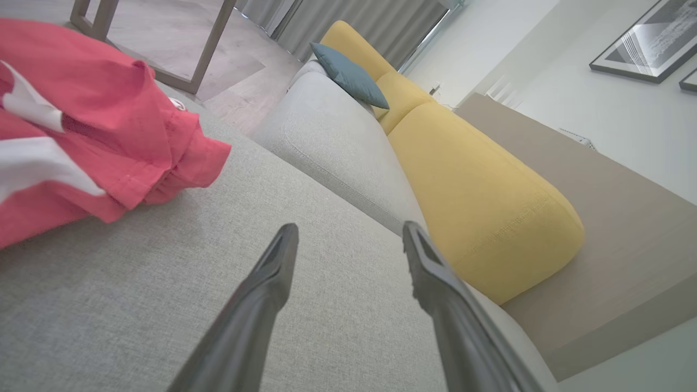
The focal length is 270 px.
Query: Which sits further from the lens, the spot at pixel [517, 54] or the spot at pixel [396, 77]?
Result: The spot at pixel [396, 77]
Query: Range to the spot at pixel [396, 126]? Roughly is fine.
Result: Approximately 5 feet
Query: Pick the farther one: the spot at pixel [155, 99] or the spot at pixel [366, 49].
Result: The spot at pixel [366, 49]
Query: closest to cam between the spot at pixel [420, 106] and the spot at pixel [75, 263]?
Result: The spot at pixel [75, 263]
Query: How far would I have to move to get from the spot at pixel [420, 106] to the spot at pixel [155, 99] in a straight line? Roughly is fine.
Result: Approximately 5 feet
